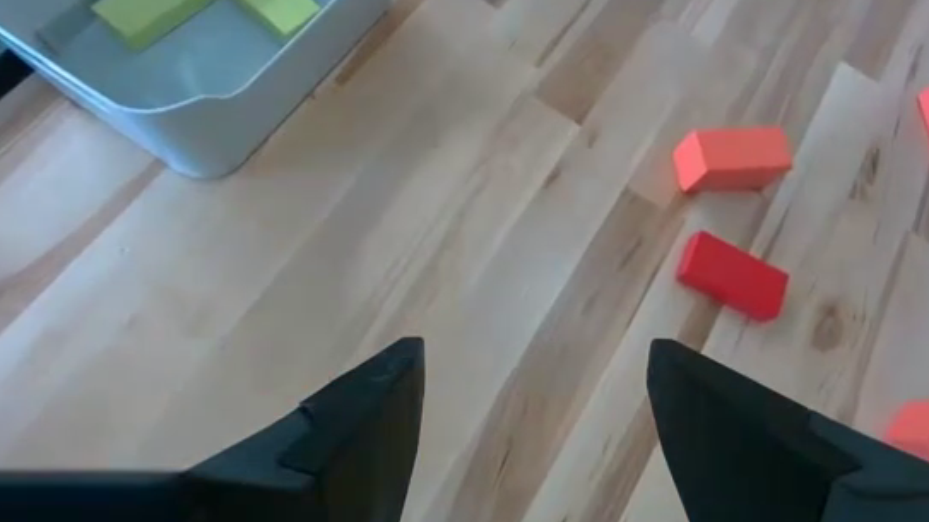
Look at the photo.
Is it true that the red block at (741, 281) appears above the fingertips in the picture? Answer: Yes
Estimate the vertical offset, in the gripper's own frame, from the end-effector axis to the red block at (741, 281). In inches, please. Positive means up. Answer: -2.4
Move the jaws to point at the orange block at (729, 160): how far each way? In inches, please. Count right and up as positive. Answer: 5.0, 0.2
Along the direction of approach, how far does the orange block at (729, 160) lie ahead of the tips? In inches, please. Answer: 9.3
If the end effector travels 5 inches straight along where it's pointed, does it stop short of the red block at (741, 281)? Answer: Yes
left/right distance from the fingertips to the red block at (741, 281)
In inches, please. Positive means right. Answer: 5.2
